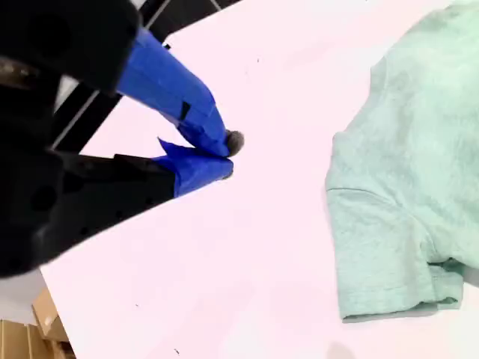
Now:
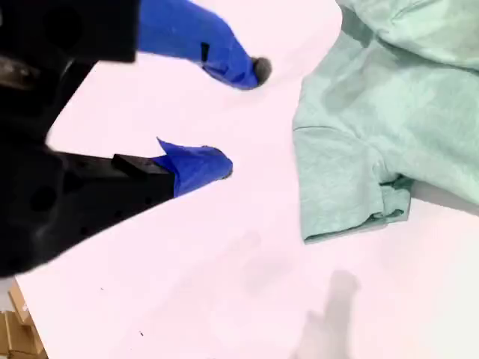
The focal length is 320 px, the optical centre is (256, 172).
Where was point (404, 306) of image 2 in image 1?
[452, 320]
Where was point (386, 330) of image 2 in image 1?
[435, 343]
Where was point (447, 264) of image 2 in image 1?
out of view
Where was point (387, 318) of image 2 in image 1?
[435, 331]
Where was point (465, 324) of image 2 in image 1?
out of view
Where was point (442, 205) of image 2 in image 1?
out of view
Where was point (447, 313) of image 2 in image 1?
out of view
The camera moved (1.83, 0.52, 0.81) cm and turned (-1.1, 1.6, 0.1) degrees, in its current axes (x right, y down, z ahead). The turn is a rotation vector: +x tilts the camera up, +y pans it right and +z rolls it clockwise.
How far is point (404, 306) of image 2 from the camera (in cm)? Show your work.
Same point in image 1: (452, 320)
Lens distortion: too large to triangulate
Depth by eye ≈ 13.4 cm
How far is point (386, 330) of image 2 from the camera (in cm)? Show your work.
Same point in image 1: (435, 343)
Lens distortion: too large to triangulate
Depth by eye ≈ 13.5 cm
